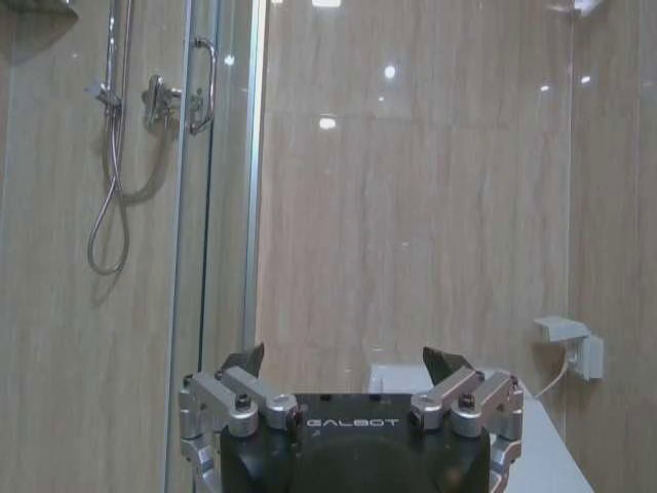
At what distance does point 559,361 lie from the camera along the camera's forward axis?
1.11 metres

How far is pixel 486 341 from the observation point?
1.13m

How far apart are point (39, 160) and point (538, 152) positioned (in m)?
1.71

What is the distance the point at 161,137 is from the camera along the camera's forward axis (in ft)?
3.65

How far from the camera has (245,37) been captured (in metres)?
1.13

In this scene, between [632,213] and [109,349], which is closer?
[632,213]

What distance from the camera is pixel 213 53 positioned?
3.427ft

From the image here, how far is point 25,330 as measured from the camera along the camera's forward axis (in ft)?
3.53

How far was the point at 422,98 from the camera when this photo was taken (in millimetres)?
1169

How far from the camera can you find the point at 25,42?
3.721 feet

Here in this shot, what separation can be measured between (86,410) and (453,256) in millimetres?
1271

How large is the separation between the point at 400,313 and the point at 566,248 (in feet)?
1.99

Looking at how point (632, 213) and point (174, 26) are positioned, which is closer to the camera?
point (632, 213)

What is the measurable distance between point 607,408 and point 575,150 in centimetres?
65.1

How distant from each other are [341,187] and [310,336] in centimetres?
39.5

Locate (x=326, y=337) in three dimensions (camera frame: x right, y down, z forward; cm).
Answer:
(-1.3, 22.1, 112.2)

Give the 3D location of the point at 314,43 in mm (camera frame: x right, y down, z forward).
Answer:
(-56, -540, 1160)

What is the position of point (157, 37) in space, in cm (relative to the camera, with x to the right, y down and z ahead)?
(-59.5, -54.8, 114.0)

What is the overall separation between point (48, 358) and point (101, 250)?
0.31 metres

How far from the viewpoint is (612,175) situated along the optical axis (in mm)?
1021
